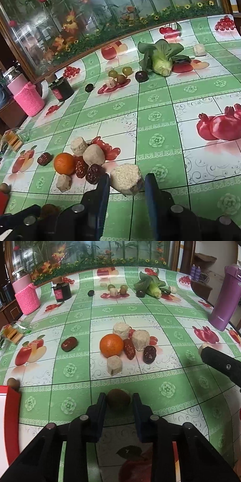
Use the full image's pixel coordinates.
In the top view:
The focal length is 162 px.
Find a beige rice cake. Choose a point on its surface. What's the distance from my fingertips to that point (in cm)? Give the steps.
Where the fingertips would meet: at (127, 182), depth ≈ 12.9 cm
Beige rice cake: at (127, 179), depth ≈ 11.9 cm
Ahead = object depth - fingertip depth = 11.9 - 12.9 = -1.0 cm
Right of the fingertips ≈ 0.0 cm
Down from the fingertips ≈ -0.6 cm
Distance = sqrt(ahead^2 + right^2 + down^2) = sqrt((-1.0)^2 + 0.0^2 + (-0.6)^2) = 1.2 cm
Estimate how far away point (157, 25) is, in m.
0.965
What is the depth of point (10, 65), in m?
1.188
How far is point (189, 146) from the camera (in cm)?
18.0
